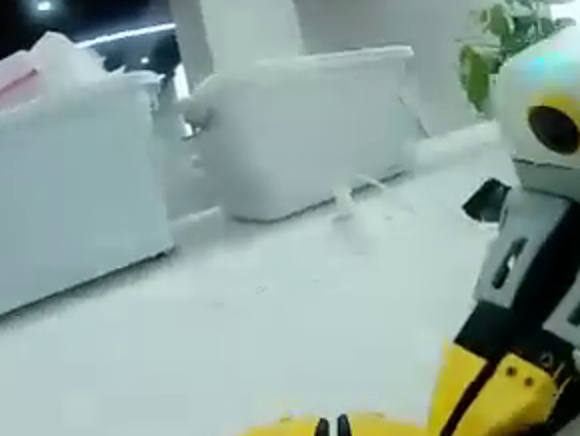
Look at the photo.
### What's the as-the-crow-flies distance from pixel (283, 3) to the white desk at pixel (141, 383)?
3.13 metres

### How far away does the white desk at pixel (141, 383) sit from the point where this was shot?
0.28 metres

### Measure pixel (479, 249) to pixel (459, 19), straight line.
2.80 metres

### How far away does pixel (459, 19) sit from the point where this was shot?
2.55 metres

